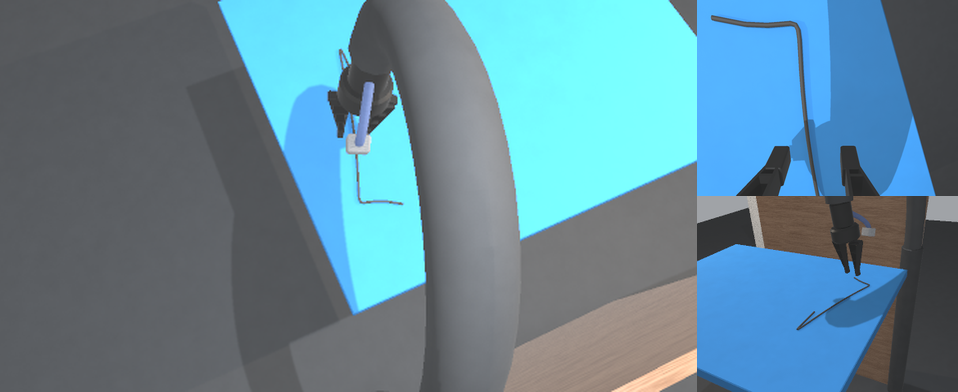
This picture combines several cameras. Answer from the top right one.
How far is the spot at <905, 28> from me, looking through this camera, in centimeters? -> Roughly 103.0 centimeters.
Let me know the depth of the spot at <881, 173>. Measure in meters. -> I'd say 0.219 meters.
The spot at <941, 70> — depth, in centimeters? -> 113.5 centimeters.
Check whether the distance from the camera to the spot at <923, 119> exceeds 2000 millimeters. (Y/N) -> N
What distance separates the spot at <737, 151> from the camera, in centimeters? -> It's about 18.6 centimeters away.
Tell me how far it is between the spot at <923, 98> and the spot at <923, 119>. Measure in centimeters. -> It's about 17.2 centimeters.
